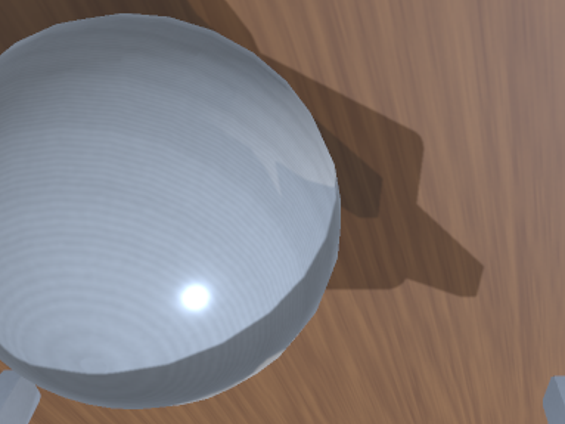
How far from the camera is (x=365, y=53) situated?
8.3cm

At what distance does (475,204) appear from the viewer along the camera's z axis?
97 millimetres

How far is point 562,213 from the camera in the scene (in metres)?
0.096

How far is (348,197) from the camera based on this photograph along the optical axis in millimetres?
98

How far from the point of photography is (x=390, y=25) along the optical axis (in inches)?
3.17

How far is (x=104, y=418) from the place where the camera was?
0.145m

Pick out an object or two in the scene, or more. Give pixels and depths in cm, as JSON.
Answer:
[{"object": "ball", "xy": [132, 212], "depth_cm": 5.0}]
